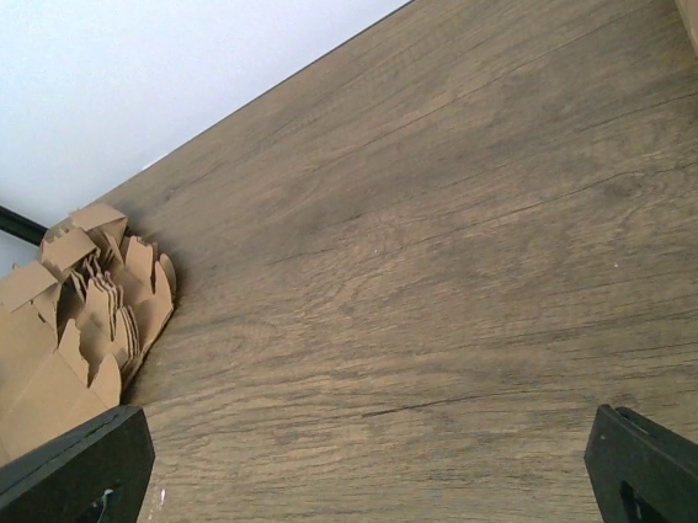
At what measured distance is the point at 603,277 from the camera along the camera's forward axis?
0.244 m

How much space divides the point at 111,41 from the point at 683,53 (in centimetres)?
56.5

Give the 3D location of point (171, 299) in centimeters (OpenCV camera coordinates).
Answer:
(-17.4, 3.8, 47.7)

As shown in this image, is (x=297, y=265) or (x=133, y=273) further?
(x=133, y=273)

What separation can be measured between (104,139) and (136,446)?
70.8cm

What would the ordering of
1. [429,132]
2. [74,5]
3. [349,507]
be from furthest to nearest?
[74,5] > [429,132] > [349,507]

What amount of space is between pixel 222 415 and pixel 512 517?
9.07 inches

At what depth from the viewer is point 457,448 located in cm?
25.1

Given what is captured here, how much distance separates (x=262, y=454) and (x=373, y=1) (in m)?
0.455

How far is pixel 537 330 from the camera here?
0.253 metres

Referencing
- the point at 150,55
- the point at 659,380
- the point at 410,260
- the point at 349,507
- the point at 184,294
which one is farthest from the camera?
the point at 150,55

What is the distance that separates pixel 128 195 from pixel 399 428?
0.585 meters

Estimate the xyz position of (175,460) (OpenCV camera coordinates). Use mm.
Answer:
(-136, 157, 379)

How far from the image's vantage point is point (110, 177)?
769 millimetres

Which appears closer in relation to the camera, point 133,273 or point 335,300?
point 335,300

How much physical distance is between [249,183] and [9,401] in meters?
0.378

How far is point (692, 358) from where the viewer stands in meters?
0.205

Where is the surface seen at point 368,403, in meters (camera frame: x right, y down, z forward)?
(0.012, 0.088, 0.297)

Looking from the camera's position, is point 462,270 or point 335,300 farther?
point 335,300

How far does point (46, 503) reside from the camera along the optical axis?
0.230 feet

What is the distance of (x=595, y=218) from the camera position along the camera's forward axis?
0.855ft

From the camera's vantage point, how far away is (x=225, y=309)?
43.0 cm

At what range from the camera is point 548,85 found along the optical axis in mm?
323
